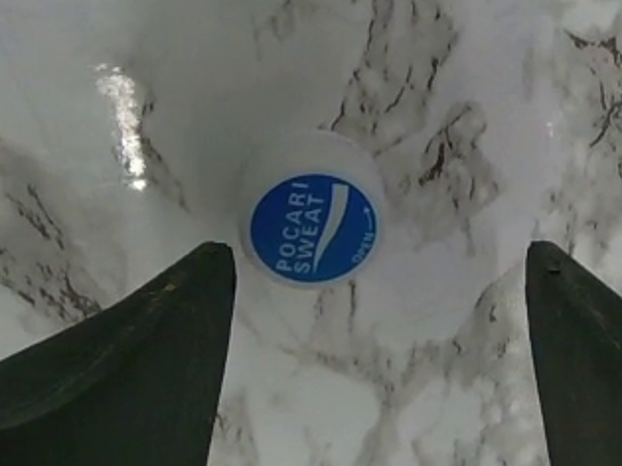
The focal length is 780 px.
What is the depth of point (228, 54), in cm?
14.9
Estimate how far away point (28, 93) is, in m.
0.147
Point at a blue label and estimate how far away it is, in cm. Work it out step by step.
Position in the image: (312, 228)
Endpoints: (249, 229), (376, 229)
Size in pixels = 376 - 249 = 127 px
True size: about 2.4 cm
Distance = focal length * true size / size in pixels = 780 * 2.4 / 127 = 14.7 cm
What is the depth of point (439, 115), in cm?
16.2
